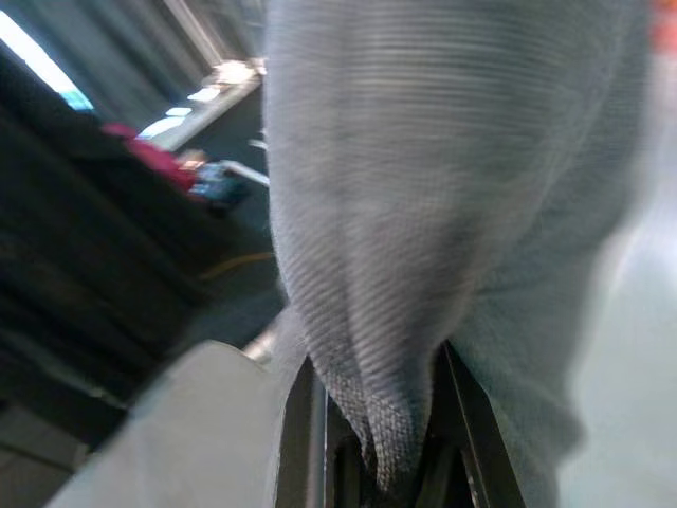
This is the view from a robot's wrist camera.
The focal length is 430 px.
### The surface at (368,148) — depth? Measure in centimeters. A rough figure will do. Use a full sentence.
In this image, the depth of the surface at (368,148) is roughly 6 cm.

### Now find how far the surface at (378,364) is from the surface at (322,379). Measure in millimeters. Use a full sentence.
The straight-line distance between the surface at (322,379) and the surface at (378,364) is 10 mm.

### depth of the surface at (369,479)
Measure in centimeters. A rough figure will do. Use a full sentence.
From the lens, the surface at (369,479) is about 7 cm away.

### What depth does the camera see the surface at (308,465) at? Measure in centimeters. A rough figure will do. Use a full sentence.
The surface at (308,465) lies at roughly 6 cm from the camera.

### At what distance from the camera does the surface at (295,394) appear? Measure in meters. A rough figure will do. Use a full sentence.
The distance between the lens and the surface at (295,394) is 0.07 m.

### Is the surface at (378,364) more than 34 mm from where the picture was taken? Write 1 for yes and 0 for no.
1

